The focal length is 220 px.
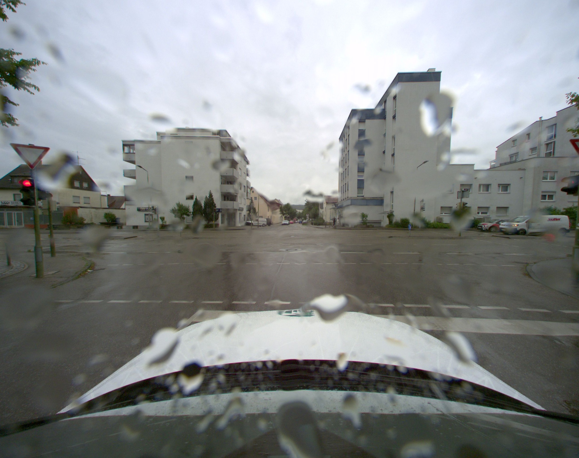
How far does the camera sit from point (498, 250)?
13142 millimetres

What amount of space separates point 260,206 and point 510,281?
206 feet

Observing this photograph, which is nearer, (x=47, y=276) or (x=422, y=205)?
(x=47, y=276)

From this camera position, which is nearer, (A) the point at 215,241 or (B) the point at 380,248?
(B) the point at 380,248

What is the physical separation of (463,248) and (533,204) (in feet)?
92.8

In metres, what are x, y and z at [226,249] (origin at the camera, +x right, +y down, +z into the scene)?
(-4.32, 1.40, 13.92)

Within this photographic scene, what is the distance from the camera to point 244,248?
14.4 meters

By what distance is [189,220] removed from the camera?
117 ft

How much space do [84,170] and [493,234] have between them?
29.5 meters

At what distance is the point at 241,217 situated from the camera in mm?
44050

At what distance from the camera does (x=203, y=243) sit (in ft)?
55.8

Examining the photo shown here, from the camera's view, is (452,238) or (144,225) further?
(144,225)

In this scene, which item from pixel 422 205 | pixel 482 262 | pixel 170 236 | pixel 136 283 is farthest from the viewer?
pixel 422 205

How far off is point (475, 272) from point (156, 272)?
11274 mm

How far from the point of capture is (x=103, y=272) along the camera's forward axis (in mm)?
8167

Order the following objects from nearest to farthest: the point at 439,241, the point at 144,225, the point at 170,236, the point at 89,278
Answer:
the point at 89,278 < the point at 439,241 < the point at 170,236 < the point at 144,225

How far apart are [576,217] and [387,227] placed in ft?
75.8

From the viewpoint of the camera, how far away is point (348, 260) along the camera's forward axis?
9.94 metres

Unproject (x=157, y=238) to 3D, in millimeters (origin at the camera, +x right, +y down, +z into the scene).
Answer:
(-12749, 1033, 20244)

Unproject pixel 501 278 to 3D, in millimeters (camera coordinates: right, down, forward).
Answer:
(6307, 1520, 6581)

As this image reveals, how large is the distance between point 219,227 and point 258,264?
28.9m

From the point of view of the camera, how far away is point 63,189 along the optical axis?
117 ft

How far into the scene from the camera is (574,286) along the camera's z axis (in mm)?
5525
